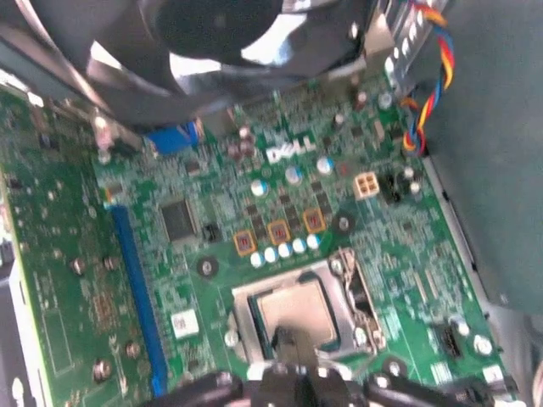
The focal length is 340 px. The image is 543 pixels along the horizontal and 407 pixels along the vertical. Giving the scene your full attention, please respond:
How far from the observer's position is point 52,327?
11.4 centimetres

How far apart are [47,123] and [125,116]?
0.188 ft

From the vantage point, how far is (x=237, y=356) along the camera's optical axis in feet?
0.56

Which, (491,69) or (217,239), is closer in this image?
(491,69)

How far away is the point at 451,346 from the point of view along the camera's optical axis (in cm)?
15.6

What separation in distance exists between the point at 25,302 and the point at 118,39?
89 mm

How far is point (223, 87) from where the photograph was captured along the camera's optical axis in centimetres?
13.4

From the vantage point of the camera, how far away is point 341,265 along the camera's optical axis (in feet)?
0.56

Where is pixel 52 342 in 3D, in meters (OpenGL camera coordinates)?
(-0.074, -0.046, -0.112)

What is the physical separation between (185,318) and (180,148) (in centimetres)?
9.2

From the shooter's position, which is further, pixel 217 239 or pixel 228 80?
pixel 217 239

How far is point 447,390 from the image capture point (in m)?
0.16

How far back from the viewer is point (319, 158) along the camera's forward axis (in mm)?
182

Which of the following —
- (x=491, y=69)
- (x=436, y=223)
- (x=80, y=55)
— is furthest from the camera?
(x=436, y=223)

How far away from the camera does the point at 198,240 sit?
18.2 centimetres

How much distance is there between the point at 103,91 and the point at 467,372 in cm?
19.8

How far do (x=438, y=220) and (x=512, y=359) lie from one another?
8.0 cm

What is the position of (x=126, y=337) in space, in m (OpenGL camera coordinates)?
(-0.067, -0.059, -0.153)

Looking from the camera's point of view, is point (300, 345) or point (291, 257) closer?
point (300, 345)

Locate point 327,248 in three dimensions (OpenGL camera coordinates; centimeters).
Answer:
(2.9, -2.1, -17.5)

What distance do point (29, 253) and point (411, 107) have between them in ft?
0.59

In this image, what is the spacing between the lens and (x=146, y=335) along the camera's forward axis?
16.7cm

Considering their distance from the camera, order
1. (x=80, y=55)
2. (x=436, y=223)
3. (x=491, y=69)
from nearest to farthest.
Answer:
(x=80, y=55) < (x=491, y=69) < (x=436, y=223)
